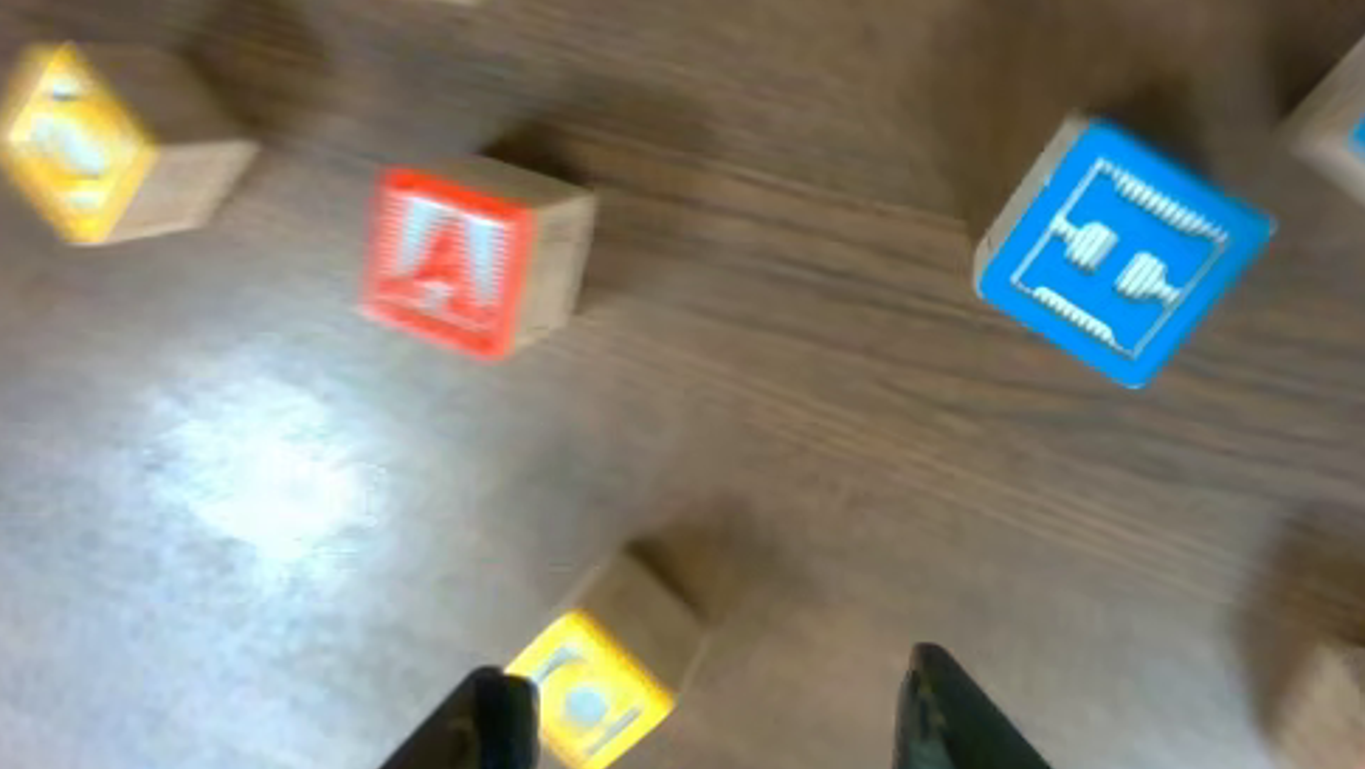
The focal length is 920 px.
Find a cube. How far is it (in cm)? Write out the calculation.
Location: (479, 223)
Edges: (375, 233), (580, 280)
Apparent size = sqrt((580 - 375)^2 + (280 - 233)^2) = 210 px
Actual size: about 4.1 cm
Distance = focal length * actual size / apparent size = 920 * 4.1 / 210 = 18.0 cm
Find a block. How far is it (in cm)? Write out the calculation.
Location: (1118, 246)
Edges: (1058, 346), (1171, 164)
Apparent size = sqrt((1171 - 1058)^2 + (346 - 164)^2) = 214 px
Actual size: about 3.0 cm
Distance = focal length * actual size / apparent size = 920 * 3.0 / 214 = 12.9 cm
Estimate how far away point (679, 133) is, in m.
0.181
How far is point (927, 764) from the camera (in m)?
0.090
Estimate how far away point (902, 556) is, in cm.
19.4
